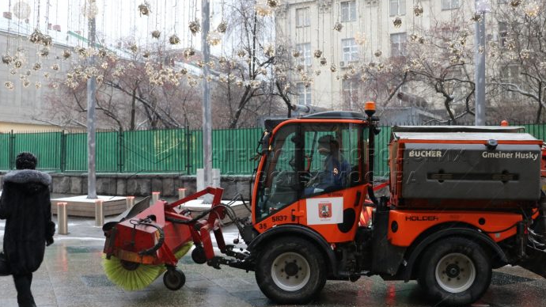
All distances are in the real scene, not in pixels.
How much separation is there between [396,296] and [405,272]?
30.9 inches

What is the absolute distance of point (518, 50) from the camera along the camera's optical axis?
57.2 ft

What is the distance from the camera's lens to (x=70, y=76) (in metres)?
12.3

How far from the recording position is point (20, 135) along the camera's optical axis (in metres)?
23.2

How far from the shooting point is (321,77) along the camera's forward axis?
40.7 metres

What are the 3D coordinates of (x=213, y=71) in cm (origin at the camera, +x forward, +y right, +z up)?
(1689, -183, 251)

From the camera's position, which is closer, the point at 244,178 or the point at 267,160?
the point at 267,160

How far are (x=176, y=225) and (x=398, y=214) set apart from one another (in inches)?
115

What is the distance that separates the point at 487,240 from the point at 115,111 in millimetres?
23814

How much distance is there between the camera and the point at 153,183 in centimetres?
1879

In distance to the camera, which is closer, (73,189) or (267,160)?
(267,160)

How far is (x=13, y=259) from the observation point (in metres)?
6.01

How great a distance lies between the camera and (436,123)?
19684mm

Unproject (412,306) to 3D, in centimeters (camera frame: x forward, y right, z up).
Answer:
(675, 174, -191)

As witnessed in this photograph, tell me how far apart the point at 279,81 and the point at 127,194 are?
683cm

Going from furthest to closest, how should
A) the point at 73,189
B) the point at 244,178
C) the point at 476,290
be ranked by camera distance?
the point at 73,189, the point at 244,178, the point at 476,290

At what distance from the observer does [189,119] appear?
31551mm

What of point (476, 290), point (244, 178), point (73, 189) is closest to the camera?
point (476, 290)

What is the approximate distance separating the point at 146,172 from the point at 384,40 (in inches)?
701

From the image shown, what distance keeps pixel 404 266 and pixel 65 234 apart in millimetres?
9423

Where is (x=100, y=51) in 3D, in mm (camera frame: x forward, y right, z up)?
(10947, -3395, 2006)

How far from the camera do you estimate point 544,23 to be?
17.8 metres
